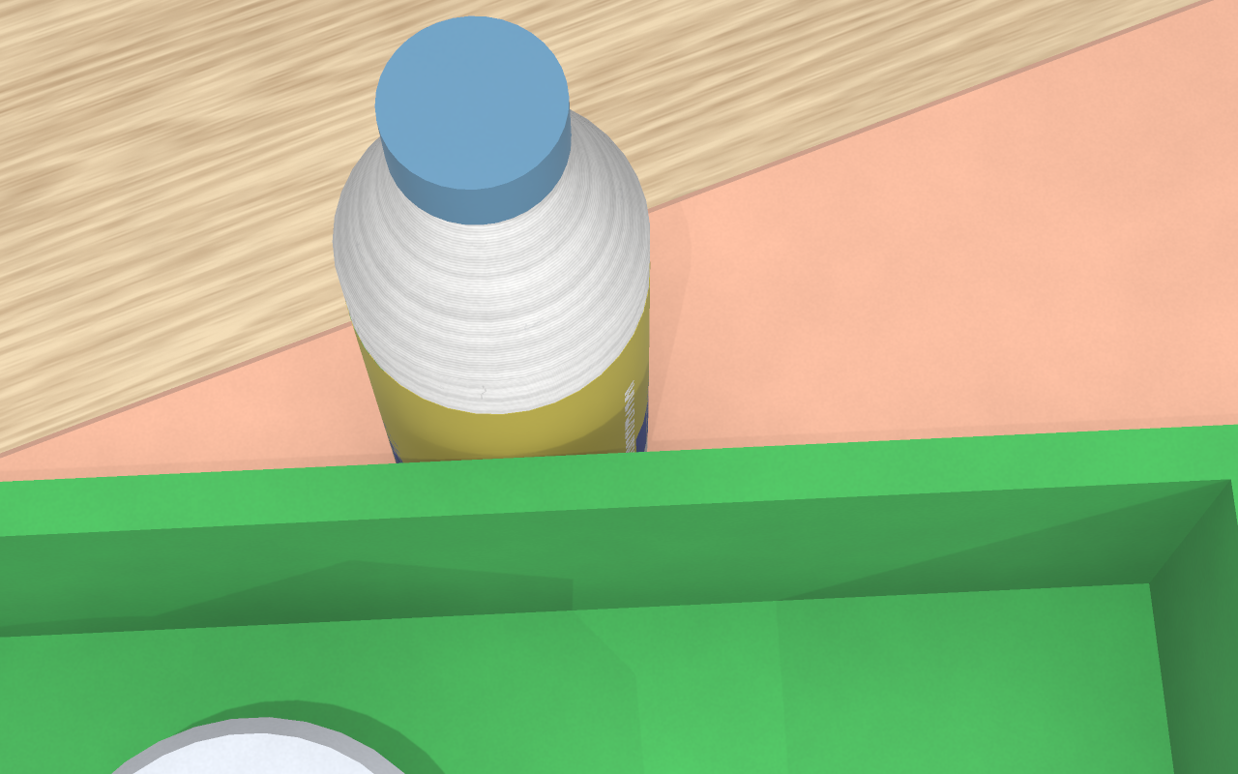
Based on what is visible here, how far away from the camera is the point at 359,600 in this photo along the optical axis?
472 millimetres

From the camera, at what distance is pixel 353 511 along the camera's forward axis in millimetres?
420

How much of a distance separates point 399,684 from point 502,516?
76 mm

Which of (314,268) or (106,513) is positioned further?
(314,268)

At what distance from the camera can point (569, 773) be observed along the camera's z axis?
47.5 centimetres

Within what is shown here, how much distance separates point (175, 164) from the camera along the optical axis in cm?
134.7

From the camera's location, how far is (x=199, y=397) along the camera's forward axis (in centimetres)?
50.8

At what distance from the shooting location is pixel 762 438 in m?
0.50

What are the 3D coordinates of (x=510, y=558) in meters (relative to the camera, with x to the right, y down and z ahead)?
(-0.021, 0.034, 0.448)

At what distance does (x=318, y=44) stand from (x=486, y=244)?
1.04 metres

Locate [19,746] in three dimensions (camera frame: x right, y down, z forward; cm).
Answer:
(-12.6, 7.5, 47.8)

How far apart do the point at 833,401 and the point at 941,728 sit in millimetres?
77

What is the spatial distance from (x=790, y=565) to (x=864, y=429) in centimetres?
5.4

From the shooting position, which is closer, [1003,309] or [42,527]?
[42,527]

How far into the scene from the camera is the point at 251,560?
441 millimetres

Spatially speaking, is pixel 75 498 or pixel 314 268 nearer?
pixel 75 498

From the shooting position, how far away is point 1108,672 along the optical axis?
482 mm
